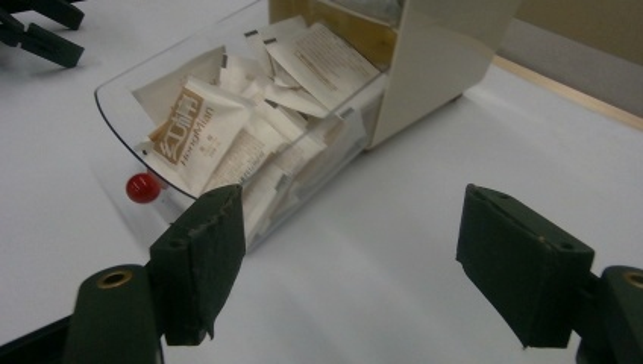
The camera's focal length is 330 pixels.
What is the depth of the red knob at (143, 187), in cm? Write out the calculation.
True size: about 1.6 cm
Edges: (143, 173), (143, 202)
Size in the image = 202 - 173 = 29 px
Distance from the camera = focal length * true size / size in the image = 330 * 1.6 / 29 = 18.2 cm
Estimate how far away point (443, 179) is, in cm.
24.6
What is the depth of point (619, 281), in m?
0.061
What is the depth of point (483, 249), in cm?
8.6
